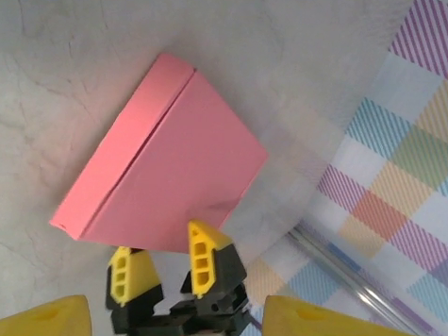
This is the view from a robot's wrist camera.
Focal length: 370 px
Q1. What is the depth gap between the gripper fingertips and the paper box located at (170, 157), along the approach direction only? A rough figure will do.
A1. Still 0.17 metres.

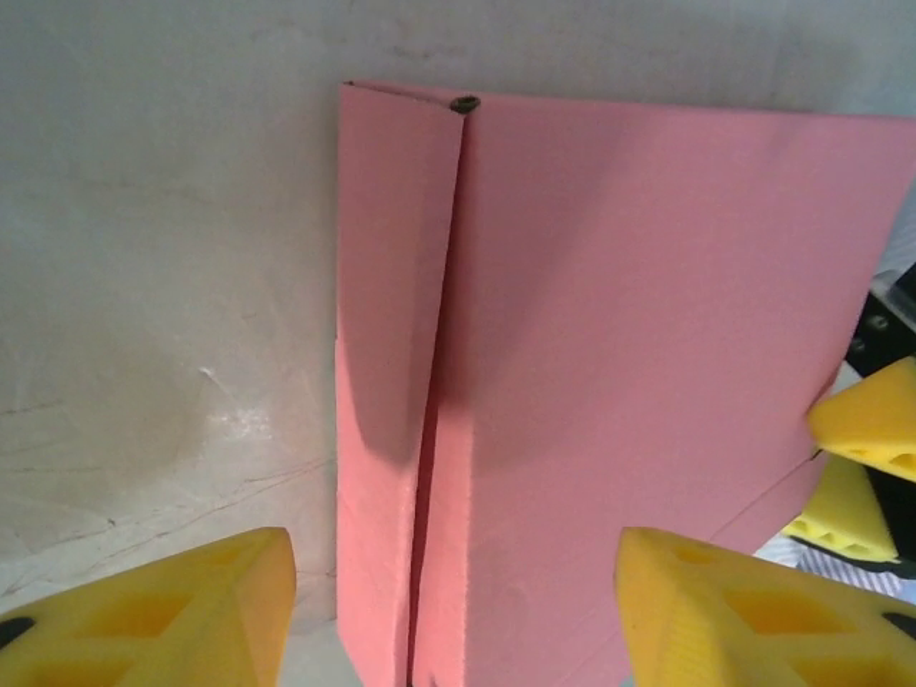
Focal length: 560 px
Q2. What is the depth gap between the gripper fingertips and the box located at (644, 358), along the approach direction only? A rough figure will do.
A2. Still 0.04 metres.

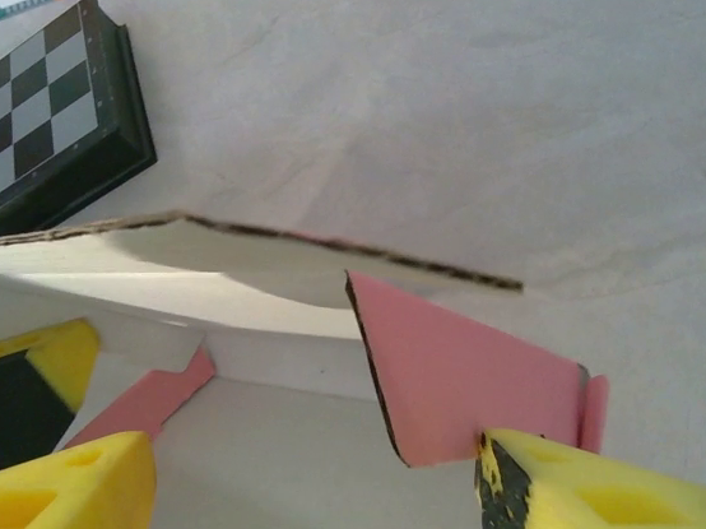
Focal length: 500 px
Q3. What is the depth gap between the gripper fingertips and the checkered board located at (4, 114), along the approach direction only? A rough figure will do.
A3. Still 0.36 metres.

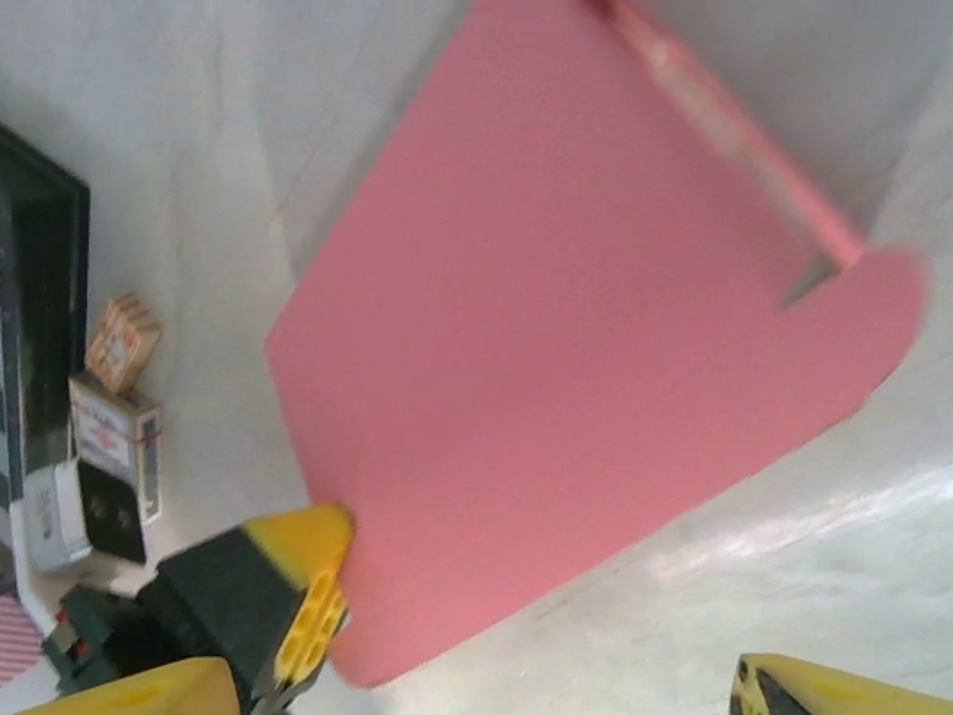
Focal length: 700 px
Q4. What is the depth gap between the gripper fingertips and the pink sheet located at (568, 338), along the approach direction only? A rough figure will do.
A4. Still 0.12 metres.

